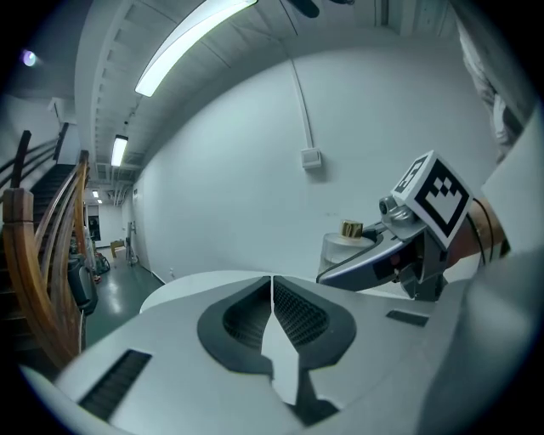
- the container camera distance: 13.3 cm
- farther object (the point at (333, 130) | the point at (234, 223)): the point at (234, 223)
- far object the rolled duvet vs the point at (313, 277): not visible
